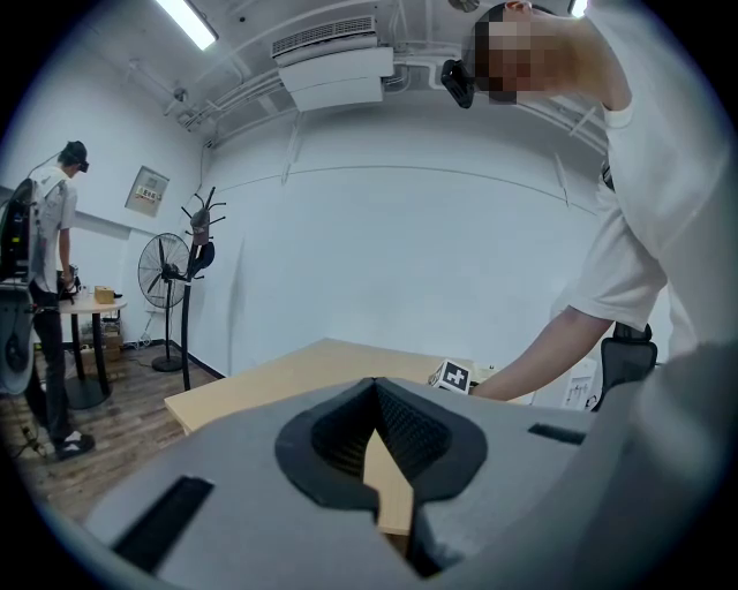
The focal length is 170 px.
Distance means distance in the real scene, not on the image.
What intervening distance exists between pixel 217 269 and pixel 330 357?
5.556ft

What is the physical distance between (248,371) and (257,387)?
0.12 m

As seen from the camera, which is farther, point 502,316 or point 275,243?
point 275,243

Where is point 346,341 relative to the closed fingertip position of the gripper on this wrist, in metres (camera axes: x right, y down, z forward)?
(-0.181, 0.290, 1.095)

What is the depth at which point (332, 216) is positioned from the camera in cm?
129.8

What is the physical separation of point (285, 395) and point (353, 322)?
79.2 centimetres

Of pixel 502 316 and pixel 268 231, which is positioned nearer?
pixel 502 316

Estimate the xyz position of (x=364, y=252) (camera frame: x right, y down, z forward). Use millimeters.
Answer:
(-42, -292, 1231)

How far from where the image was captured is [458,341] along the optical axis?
42.64 inches

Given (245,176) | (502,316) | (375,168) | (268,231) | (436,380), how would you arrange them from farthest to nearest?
(245,176) → (268,231) → (375,168) → (502,316) → (436,380)

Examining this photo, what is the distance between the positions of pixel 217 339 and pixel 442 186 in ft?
8.35

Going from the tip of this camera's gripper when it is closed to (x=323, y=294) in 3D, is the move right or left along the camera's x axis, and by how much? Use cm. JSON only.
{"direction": "left", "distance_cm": 35.9}

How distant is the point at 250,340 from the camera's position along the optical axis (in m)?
1.36

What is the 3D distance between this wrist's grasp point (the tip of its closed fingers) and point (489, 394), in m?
0.34

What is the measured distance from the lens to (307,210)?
1.34 metres

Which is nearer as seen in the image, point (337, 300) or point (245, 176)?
point (337, 300)

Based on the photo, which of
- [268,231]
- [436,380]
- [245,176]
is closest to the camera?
[436,380]

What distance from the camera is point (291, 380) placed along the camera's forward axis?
0.53m

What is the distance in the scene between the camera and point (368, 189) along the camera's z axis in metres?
1.26

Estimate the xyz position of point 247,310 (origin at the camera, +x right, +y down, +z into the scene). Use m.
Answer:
(-1.122, 0.156, 1.389)

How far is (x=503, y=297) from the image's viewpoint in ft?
3.44

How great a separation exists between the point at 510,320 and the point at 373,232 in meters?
1.18

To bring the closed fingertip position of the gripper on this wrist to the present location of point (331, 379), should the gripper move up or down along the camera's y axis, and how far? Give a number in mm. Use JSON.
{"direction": "down", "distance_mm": 267}

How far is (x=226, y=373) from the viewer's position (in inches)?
55.47

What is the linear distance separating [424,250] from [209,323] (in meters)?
2.25

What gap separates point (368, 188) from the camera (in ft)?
4.15

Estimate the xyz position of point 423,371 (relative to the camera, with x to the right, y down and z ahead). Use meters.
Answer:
(0.260, 0.386, 0.797)
